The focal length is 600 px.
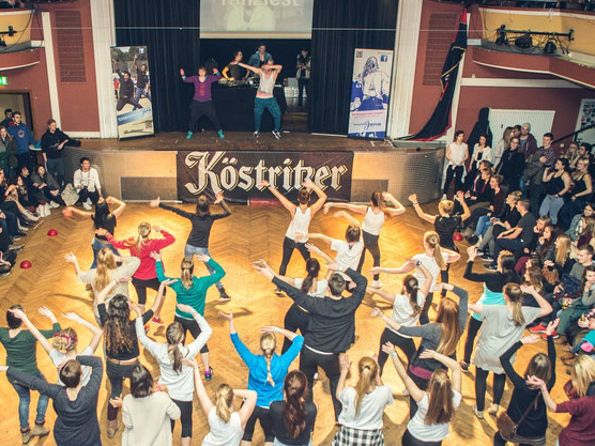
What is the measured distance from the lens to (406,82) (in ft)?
39.0

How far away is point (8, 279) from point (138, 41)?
5.64 meters

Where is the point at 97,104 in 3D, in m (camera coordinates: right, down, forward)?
(-3.95, -2.35, 11.70)

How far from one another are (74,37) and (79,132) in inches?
70.9

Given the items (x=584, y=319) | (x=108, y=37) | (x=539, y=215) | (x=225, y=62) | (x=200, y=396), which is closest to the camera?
(x=200, y=396)

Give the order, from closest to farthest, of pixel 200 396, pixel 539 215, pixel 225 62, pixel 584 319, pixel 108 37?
pixel 200 396
pixel 584 319
pixel 539 215
pixel 108 37
pixel 225 62

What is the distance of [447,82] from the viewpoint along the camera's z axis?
11754mm

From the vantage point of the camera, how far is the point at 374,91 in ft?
38.7

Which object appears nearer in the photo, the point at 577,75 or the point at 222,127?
the point at 577,75

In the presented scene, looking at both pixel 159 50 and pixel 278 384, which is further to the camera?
pixel 159 50

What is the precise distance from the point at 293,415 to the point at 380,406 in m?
0.61

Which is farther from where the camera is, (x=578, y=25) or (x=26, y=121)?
(x=26, y=121)

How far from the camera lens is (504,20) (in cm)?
1080

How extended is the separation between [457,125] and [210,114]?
481 cm

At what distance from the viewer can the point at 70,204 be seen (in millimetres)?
10425

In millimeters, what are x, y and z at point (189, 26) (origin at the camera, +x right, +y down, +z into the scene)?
(-2045, -3727, 11414)

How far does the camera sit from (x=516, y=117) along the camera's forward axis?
1213 cm

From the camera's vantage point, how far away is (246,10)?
37.7ft

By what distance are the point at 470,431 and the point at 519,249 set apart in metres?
3.04

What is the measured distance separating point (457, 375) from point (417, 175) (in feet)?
23.4

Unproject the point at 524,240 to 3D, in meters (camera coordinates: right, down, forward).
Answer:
(2.88, 0.23, 8.03)

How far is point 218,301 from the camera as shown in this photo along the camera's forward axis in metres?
7.53

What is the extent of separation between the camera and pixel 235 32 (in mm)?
11687
